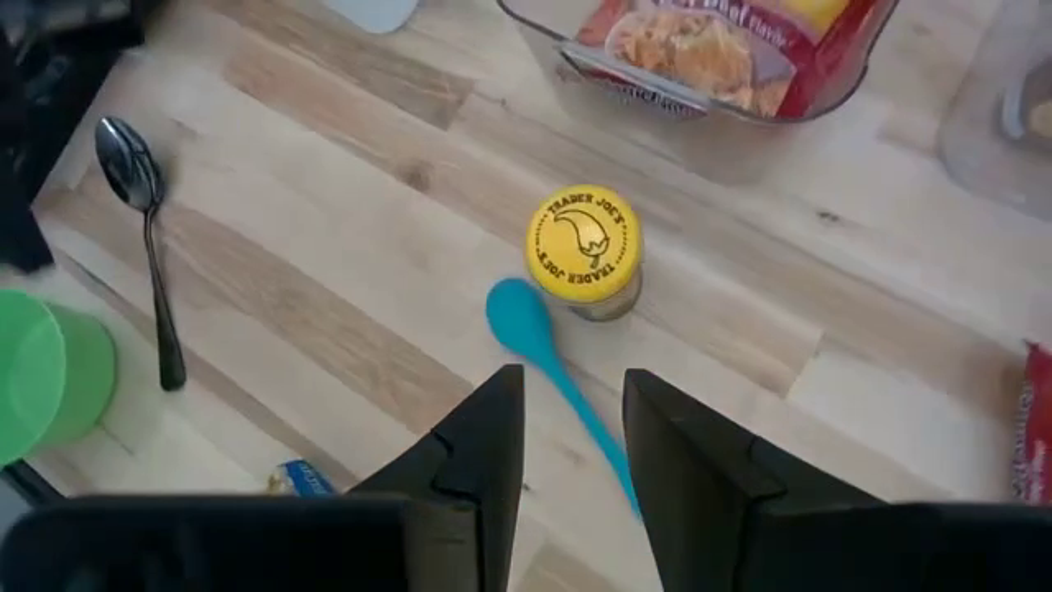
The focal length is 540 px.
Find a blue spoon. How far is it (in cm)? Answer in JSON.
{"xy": [516, 309], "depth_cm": 32.3}
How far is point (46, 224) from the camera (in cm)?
42.9
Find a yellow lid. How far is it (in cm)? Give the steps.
Pixel: (585, 237)
Edge pixels: (584, 186), (584, 303)
Apparent span = 303 - 186 = 117 px
Physical span ≈ 4.8 cm
Depth = focal length × physical span / apparent span = 540 × 4.8 / 117 = 22.2 cm
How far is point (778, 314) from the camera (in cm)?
30.0
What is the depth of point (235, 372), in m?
0.371
